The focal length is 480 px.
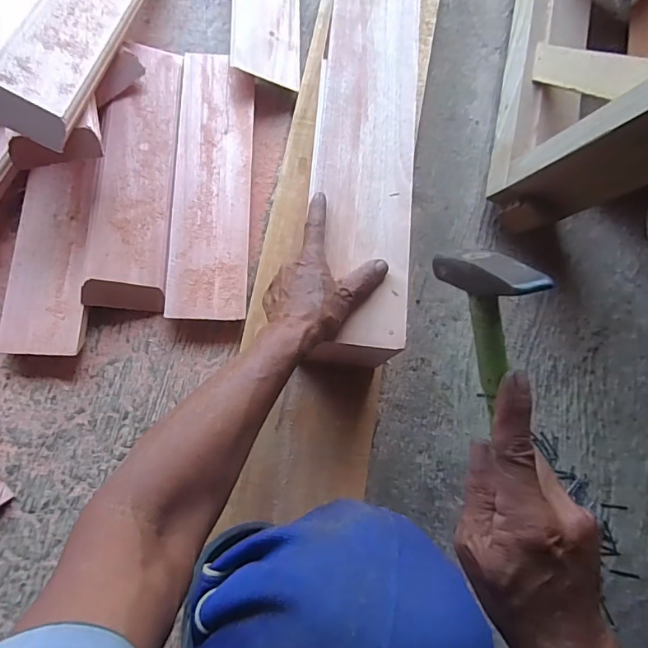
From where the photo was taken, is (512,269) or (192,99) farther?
(192,99)

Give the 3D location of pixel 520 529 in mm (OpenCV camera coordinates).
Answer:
(109, 116, 284)

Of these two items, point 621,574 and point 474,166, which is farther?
point 474,166

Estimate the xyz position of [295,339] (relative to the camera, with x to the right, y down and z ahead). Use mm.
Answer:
(-28, 14, 427)

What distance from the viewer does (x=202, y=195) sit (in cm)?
67.1

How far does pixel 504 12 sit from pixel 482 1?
0.04 meters

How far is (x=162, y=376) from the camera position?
2.087 ft

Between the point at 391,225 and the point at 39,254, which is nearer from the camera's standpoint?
the point at 391,225

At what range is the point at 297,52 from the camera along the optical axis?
29.57 inches

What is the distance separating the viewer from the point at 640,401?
28.33 inches

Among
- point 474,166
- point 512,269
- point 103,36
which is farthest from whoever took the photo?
point 474,166

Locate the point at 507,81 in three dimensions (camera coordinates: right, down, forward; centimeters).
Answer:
(27.2, -36.8, 75.5)

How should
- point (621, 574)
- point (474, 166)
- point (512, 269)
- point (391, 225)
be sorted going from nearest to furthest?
point (512, 269) → point (391, 225) → point (621, 574) → point (474, 166)

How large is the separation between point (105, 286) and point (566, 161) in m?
0.60

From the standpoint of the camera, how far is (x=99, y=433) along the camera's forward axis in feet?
2.00

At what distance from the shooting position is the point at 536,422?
0.70 metres

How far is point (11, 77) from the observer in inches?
19.82

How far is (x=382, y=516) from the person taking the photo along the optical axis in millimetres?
262

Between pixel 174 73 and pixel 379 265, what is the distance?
474mm

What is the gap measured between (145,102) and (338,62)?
298mm

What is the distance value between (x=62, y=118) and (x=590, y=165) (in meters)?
0.63

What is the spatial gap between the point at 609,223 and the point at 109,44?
0.76 m

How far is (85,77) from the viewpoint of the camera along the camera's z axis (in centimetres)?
56.2
